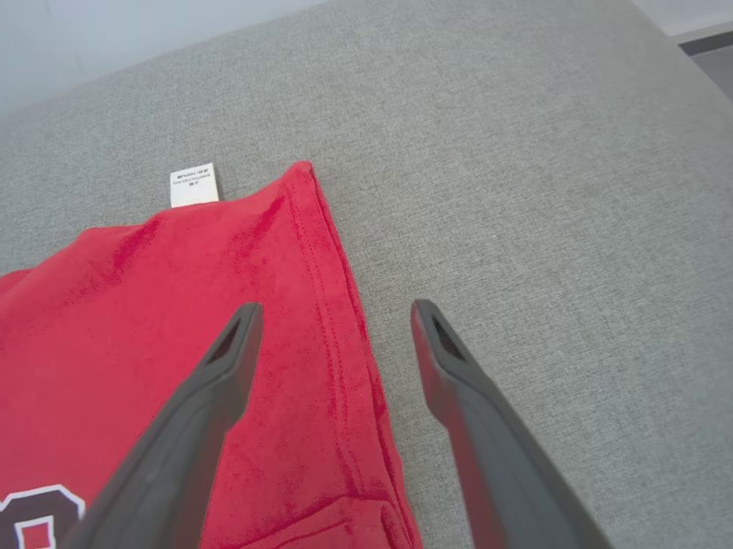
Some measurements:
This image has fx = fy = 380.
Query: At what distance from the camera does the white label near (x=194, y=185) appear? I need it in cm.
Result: 22 cm.
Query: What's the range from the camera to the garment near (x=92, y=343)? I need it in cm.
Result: 18 cm.
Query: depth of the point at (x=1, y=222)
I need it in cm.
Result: 23 cm.
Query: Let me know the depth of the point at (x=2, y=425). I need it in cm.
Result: 17 cm.
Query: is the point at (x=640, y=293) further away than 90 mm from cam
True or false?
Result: True.
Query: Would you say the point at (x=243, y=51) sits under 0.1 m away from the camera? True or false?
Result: False.
